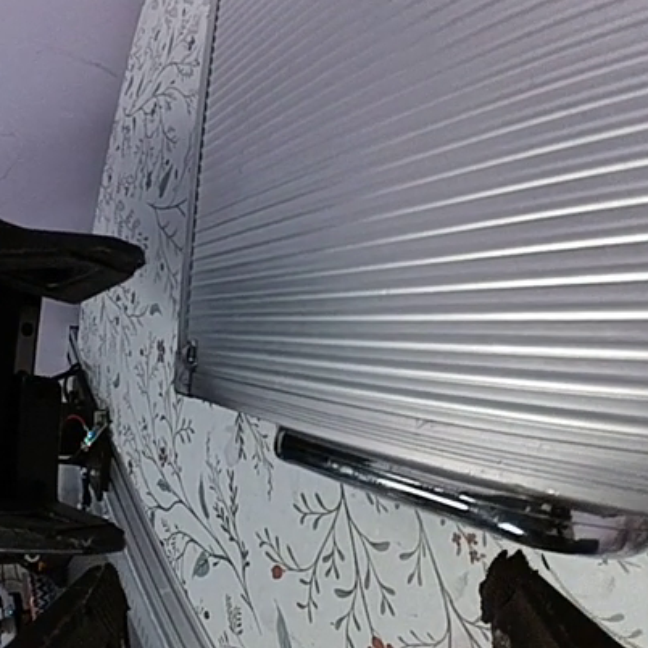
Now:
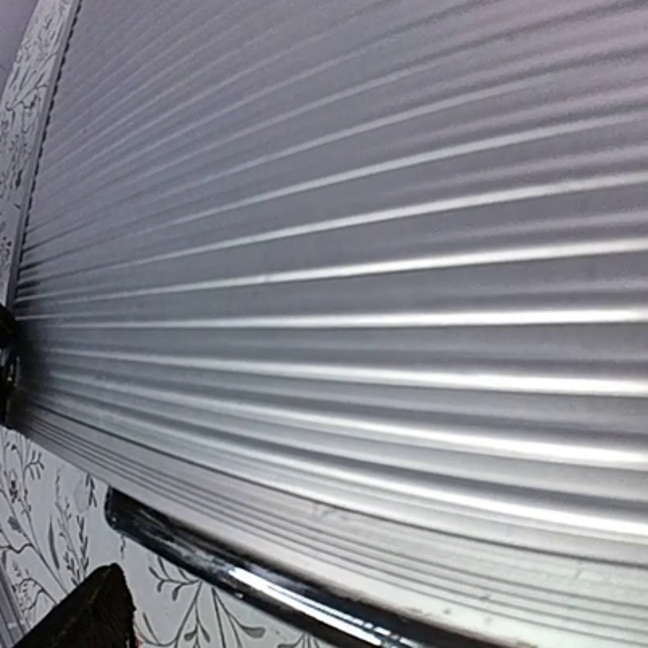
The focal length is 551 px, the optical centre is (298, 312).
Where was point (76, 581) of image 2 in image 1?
[225, 526]
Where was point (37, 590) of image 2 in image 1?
[186, 541]
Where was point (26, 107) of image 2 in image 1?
[147, 113]
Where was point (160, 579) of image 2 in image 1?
[303, 513]
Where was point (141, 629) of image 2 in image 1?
[284, 559]
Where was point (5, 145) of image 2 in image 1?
[129, 149]
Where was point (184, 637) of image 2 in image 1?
[322, 560]
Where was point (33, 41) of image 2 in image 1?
[142, 50]
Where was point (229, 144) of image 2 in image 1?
[357, 182]
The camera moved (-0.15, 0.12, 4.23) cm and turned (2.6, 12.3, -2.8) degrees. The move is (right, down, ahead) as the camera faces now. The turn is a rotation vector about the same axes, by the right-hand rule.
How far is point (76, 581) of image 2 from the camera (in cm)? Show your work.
In image 1: (225, 526)
Lens distortion: too large to triangulate
Depth ≈ 22.5 cm
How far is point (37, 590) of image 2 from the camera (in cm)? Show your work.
In image 1: (186, 541)
Lens distortion: too large to triangulate
Depth ≈ 26.2 cm
